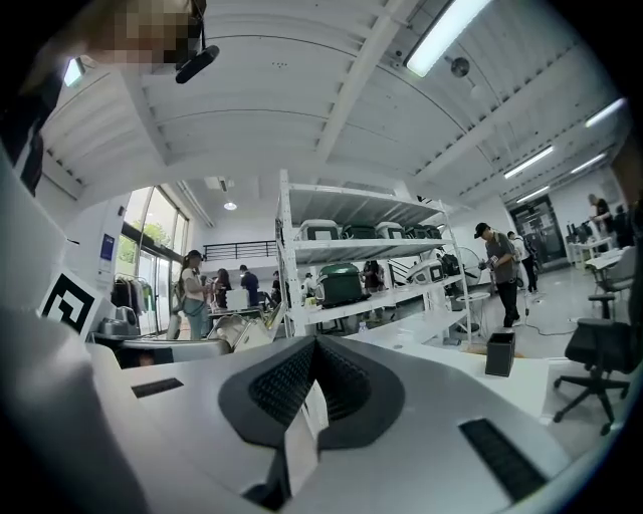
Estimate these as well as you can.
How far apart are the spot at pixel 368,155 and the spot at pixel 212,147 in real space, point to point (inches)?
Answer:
78.6
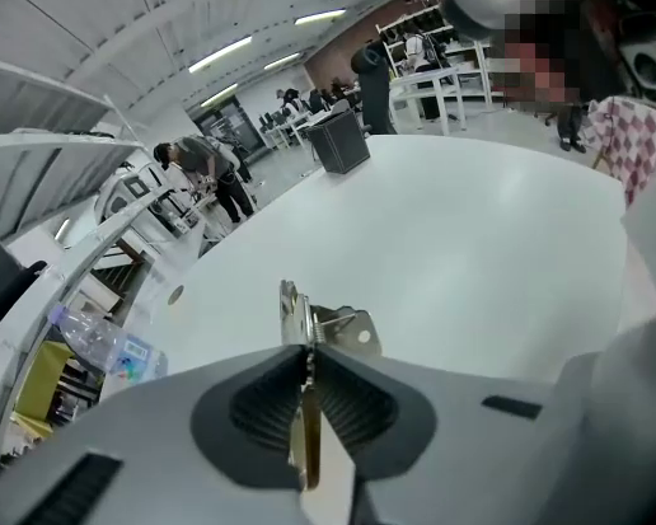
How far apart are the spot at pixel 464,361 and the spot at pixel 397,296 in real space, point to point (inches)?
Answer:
3.2
